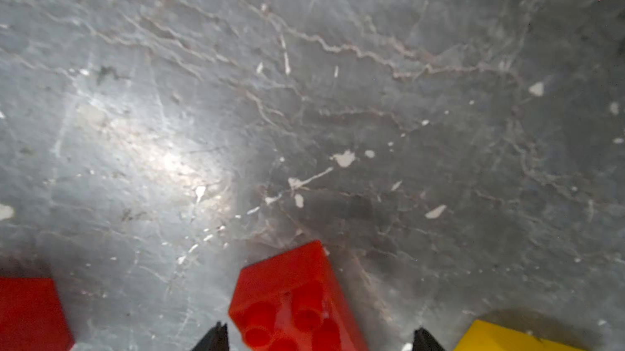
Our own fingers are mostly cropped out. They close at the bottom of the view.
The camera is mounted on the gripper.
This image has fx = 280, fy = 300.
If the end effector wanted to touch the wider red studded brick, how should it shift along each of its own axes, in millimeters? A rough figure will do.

Left: 6 mm; up: 7 mm; back: 3 mm

